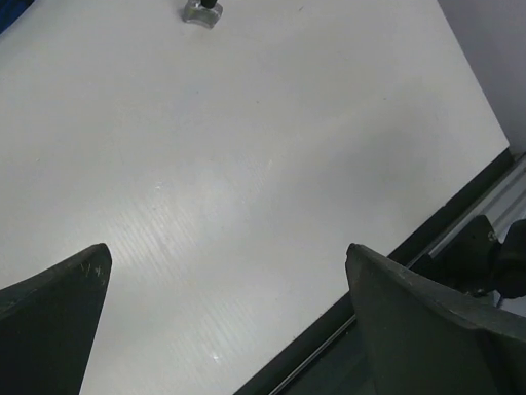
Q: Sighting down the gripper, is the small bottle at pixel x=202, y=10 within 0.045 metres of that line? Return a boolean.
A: False
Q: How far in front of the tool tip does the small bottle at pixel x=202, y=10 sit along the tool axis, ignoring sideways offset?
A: 36.8 centimetres.
